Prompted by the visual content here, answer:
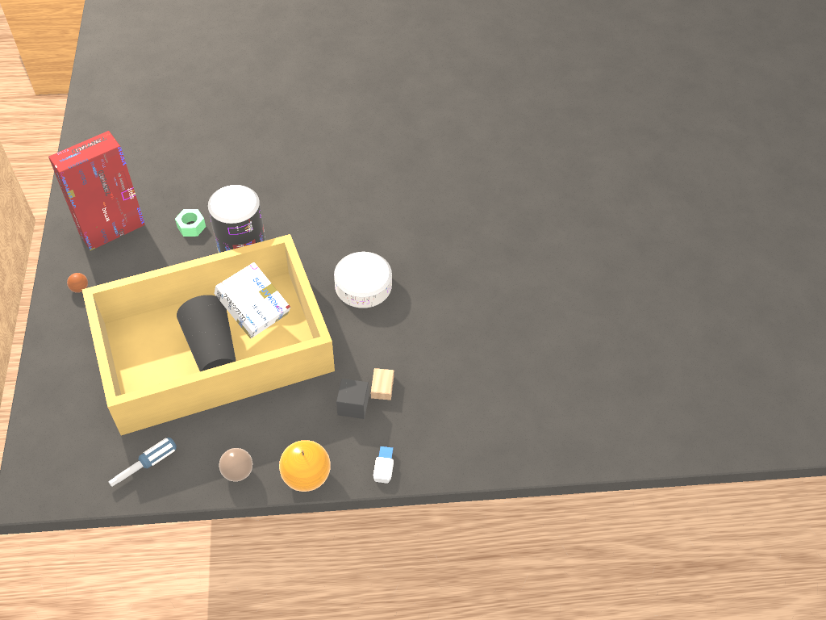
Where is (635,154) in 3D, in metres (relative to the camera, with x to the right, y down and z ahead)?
(0.373, -0.260, 1.627)

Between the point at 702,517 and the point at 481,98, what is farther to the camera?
the point at 702,517

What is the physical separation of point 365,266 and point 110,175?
0.39 meters

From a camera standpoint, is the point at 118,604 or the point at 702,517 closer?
the point at 118,604

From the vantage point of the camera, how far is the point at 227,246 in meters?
1.43

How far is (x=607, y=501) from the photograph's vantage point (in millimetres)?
2021

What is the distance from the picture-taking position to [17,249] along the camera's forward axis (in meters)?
2.30

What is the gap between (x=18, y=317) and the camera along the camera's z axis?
226.7 cm

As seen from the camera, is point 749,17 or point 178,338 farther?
point 749,17

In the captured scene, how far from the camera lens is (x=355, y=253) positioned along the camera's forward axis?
1445 millimetres

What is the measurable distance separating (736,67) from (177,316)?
1.10 meters

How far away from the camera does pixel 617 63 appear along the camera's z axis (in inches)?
69.38

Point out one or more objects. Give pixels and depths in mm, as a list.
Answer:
- ball (77, 282): 1416 mm

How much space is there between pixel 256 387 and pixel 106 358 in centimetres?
20.1

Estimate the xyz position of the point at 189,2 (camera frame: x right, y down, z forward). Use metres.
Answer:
(-0.424, -0.585, 1.844)

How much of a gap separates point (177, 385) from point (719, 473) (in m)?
0.72

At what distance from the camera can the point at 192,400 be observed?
1.29m

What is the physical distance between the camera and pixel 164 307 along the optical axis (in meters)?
1.42
